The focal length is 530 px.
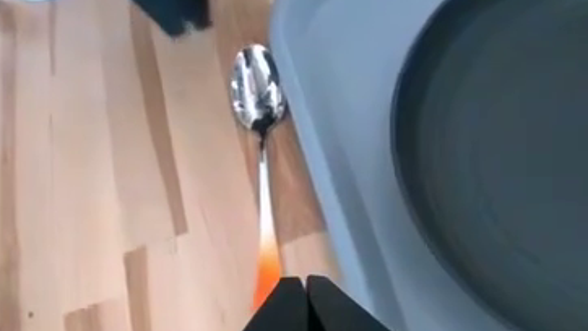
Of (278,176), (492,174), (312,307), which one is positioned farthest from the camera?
(278,176)

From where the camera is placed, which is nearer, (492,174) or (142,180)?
(492,174)

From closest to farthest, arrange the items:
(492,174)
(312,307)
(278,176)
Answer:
(312,307) < (492,174) < (278,176)

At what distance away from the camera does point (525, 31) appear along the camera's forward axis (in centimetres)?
31.4

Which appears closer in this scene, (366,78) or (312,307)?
(312,307)

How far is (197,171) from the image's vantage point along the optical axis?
0.332m

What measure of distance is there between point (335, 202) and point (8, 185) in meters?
0.241

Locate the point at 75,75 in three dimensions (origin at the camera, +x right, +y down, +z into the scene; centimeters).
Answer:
(-17.0, -7.0, 40.1)

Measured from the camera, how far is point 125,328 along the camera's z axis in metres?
0.289

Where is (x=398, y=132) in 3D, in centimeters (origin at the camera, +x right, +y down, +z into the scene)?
(5.4, -1.7, 28.2)

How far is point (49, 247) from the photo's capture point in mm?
328

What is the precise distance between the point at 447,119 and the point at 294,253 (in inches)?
4.37

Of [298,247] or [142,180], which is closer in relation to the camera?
[298,247]

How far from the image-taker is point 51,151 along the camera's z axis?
36.8 centimetres

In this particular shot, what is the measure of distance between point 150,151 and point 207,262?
0.094m

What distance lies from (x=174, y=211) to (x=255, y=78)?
10.0 centimetres

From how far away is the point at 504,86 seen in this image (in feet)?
0.999

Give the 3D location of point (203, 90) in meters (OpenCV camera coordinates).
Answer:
(-0.063, -0.051, 0.364)

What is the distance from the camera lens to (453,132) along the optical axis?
0.295 meters

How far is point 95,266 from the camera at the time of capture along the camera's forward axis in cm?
31.3

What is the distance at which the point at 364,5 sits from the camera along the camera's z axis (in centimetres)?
36.8

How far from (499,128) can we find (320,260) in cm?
11.9

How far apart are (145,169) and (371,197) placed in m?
0.148
